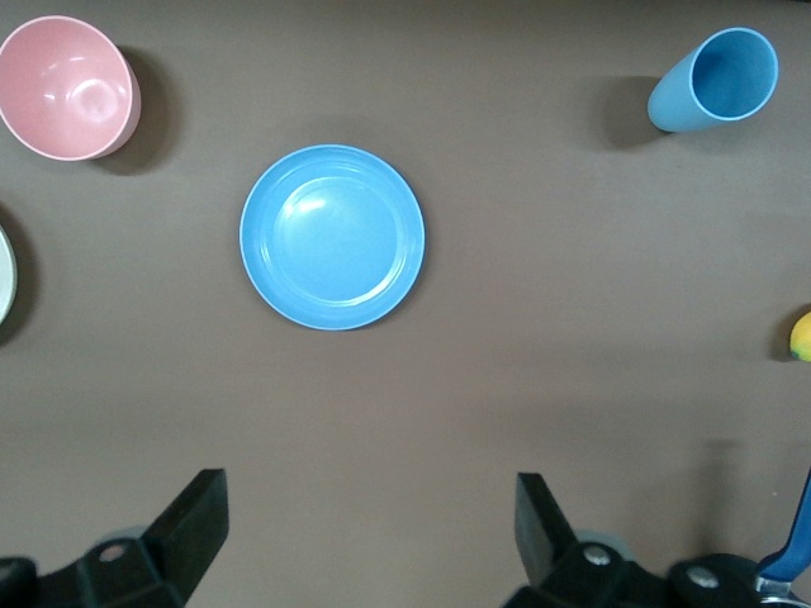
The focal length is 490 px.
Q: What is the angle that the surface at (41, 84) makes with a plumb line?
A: 49°
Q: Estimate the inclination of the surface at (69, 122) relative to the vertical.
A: 70°
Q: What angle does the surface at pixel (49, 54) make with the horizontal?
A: 39°
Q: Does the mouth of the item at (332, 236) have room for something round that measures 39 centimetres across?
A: no
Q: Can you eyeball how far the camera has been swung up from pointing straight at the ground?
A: 7°
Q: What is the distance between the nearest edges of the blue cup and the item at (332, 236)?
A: 26 centimetres
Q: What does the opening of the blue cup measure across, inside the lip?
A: 7 centimetres
